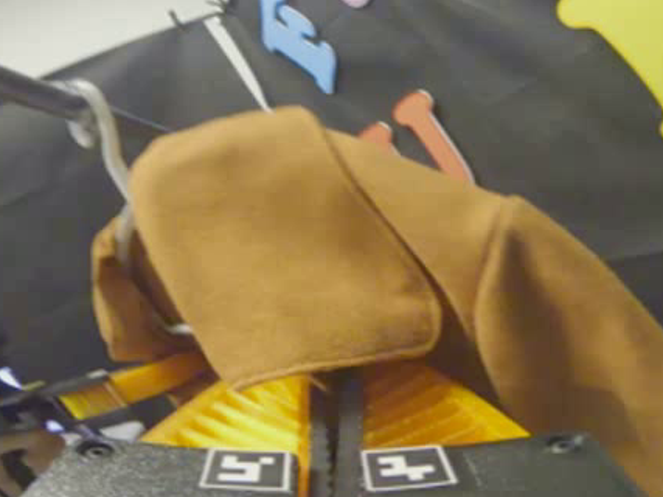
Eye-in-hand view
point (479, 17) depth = 579 millimeters
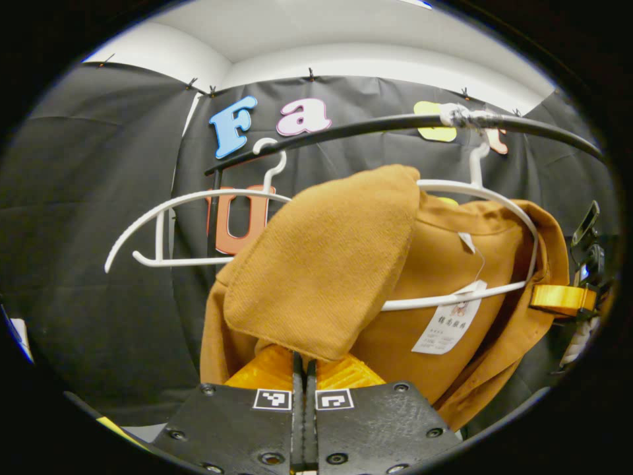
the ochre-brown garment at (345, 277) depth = 94 millimeters
